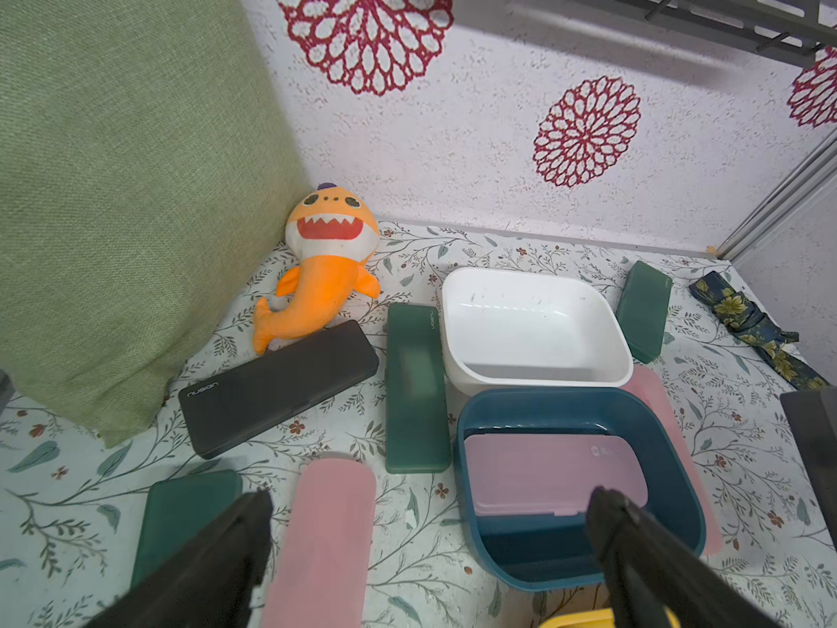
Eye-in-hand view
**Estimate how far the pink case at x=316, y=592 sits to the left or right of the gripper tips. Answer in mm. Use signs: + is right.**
-103

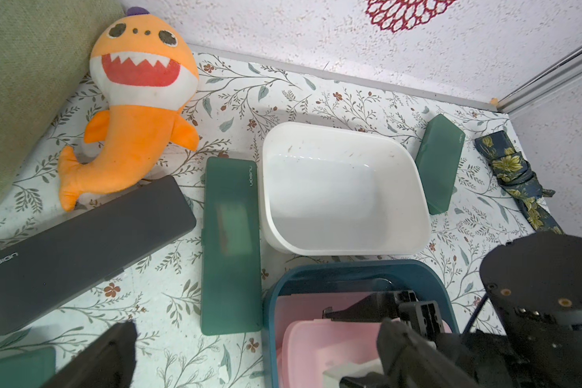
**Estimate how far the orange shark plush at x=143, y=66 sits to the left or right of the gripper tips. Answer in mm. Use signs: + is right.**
-128

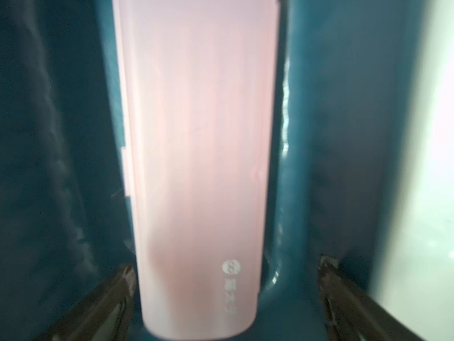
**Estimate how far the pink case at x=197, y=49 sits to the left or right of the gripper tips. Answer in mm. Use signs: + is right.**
-15

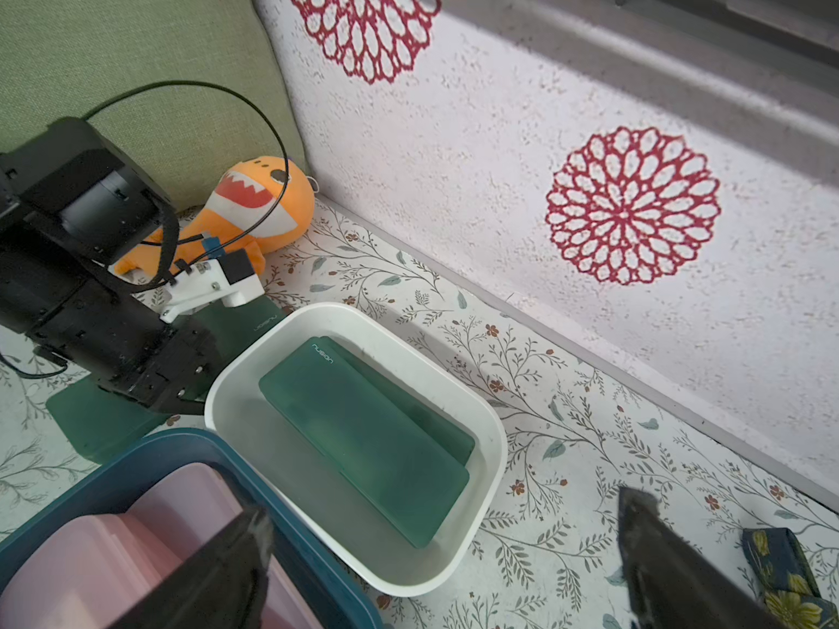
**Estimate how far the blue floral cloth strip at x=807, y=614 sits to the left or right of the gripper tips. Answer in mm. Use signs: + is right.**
306

